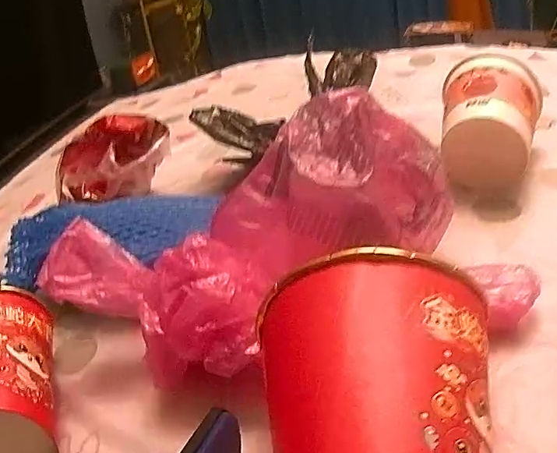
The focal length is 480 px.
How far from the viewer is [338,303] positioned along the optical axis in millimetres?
126

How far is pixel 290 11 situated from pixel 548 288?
10.686 ft

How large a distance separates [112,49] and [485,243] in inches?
95.84

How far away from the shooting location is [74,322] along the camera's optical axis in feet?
0.84

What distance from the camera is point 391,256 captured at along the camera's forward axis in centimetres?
13.2

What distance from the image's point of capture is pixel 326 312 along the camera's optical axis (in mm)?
126

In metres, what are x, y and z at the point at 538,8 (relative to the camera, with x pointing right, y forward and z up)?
(0.665, 1.096, 0.632)

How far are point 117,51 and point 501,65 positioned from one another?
2383mm

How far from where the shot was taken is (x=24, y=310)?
0.663 ft

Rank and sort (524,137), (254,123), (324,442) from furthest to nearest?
(254,123), (524,137), (324,442)

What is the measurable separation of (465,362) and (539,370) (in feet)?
0.21

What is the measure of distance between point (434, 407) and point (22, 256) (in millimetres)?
266

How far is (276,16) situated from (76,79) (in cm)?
170.1

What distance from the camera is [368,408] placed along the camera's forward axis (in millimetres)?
103

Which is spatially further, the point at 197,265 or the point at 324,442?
the point at 197,265

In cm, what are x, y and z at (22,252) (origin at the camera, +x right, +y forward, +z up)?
(-16.6, 27.8, -1.0)

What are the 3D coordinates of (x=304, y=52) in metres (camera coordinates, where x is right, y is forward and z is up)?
(0.124, 3.166, 1.188)

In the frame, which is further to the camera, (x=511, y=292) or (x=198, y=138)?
(x=198, y=138)

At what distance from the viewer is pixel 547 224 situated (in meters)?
0.23

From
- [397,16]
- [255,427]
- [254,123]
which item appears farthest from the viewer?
[397,16]

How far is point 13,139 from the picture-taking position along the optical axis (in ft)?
5.19

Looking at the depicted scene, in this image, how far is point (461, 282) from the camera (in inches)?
5.20

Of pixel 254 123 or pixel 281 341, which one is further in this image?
pixel 254 123
